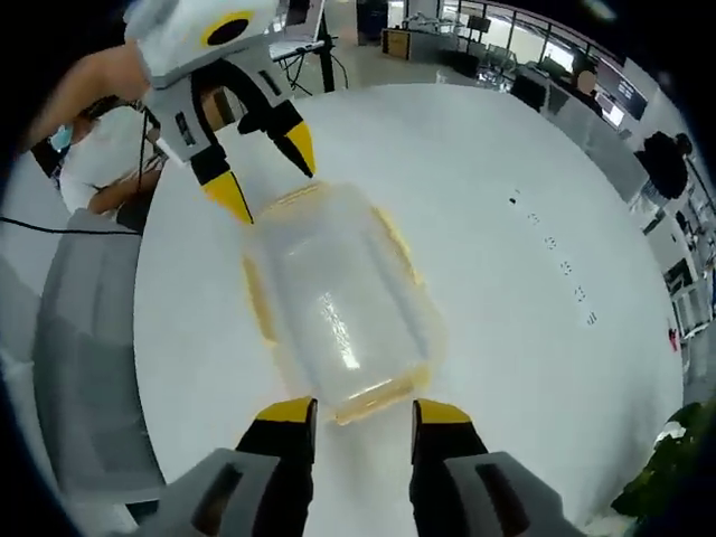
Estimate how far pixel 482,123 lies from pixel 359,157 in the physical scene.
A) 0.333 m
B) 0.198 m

A

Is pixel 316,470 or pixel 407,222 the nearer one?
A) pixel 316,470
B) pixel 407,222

A

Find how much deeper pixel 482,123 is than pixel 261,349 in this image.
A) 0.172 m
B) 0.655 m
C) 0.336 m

A

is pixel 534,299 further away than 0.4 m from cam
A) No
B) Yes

A

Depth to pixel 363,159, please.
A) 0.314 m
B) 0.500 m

A

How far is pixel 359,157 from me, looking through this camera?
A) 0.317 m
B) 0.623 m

A

